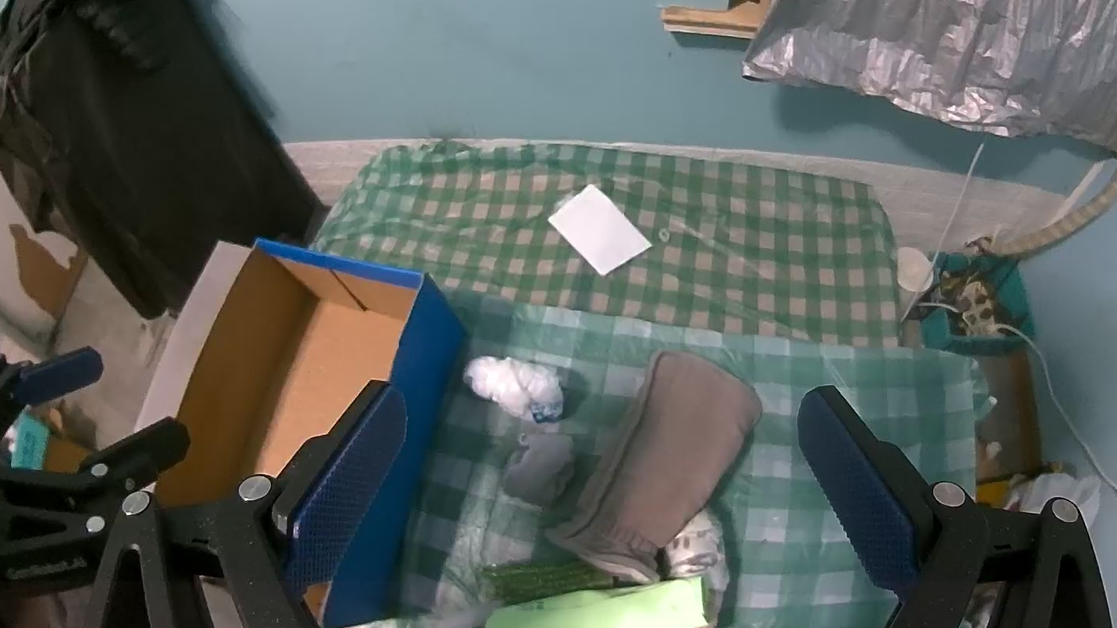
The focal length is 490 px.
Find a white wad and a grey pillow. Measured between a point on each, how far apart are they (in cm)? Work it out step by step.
White wad: at (513, 385), depth ≈ 38.7 cm
Grey pillow: at (666, 468), depth ≈ 34.2 cm
Offset across the image ≈ 13.4 cm
Depth offset = 38.7 − 34.2 = 4.5 cm
Total distance = √(offset across the image² + depth offset²) = √(13.4² + 4.5²) = 14.1 cm
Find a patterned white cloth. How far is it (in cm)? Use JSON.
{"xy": [701, 546], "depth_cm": 30.4}
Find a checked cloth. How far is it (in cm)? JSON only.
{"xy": [815, 570], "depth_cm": 31.7}
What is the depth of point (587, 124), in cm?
95.6
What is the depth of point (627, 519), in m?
0.31
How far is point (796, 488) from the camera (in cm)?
36.2
